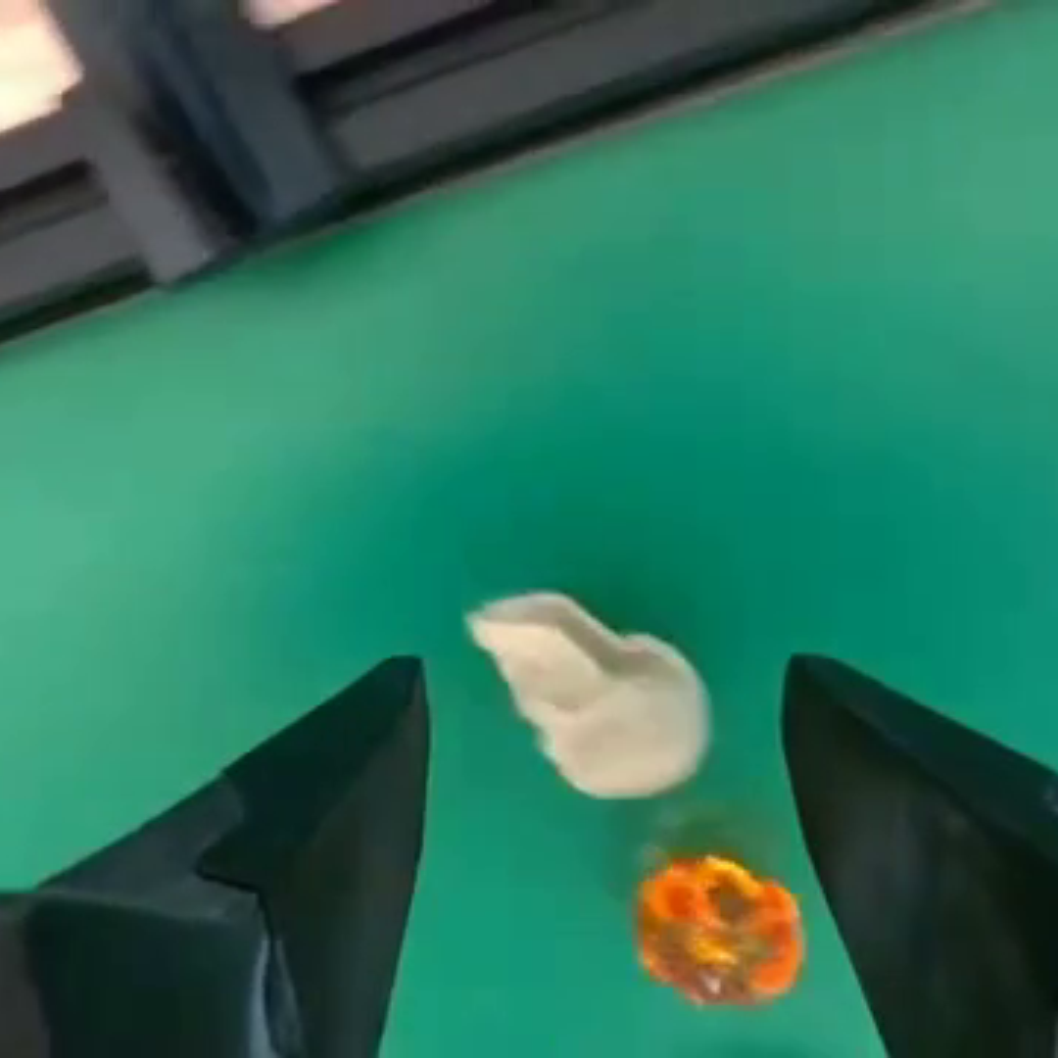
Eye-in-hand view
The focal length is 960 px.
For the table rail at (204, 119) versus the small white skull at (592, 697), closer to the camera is the table rail.
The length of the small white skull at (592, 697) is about 29 millimeters.
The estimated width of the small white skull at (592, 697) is 19 millimeters.
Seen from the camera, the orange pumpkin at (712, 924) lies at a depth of 124 millimeters.
